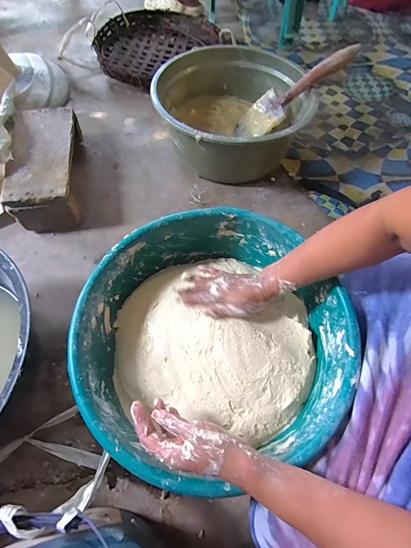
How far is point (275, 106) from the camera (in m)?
0.777
